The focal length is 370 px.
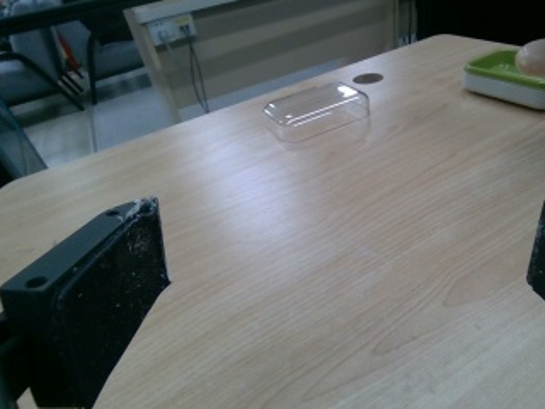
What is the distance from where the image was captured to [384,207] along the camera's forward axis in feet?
1.107

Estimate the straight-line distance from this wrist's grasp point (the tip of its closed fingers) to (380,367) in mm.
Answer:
148

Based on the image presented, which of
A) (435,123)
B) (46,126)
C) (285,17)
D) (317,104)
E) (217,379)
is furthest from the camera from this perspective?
(46,126)

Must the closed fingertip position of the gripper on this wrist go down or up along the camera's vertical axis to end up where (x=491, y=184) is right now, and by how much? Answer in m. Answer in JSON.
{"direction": "up", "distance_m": 0.025}

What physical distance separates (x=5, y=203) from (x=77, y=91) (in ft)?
7.651

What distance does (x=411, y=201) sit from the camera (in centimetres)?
33.5

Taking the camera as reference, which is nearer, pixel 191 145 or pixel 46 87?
pixel 191 145

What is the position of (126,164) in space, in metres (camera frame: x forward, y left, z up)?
(0.531, 0.200, 0.056)

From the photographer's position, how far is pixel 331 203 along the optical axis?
36.0 cm

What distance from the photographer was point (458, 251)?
275mm

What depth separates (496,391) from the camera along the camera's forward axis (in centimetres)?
19.1

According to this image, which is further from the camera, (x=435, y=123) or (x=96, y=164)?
(x=96, y=164)

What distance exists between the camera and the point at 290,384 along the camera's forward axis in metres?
0.223

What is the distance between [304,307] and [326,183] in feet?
0.524

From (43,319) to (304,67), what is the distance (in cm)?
157.2

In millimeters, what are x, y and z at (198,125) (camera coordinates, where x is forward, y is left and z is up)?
(595, 115, 125)

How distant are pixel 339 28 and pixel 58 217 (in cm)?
137.1

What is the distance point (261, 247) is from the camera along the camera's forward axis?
12.98 inches

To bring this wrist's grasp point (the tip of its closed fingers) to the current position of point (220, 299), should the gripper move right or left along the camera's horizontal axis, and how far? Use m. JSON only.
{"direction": "left", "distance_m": 0.061}

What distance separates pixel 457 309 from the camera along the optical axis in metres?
0.236

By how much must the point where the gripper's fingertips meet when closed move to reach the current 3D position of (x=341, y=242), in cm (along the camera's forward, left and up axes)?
(20.2, -3.8, -2.6)

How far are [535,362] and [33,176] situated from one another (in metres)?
0.623

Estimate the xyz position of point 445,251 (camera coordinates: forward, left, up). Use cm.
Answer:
(27.8, -13.6, -3.7)

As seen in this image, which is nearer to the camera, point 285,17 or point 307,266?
point 307,266

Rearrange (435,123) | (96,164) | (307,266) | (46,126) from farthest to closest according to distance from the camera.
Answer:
(46,126) > (96,164) > (435,123) > (307,266)

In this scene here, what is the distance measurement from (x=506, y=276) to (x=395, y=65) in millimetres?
501

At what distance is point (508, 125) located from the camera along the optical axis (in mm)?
406
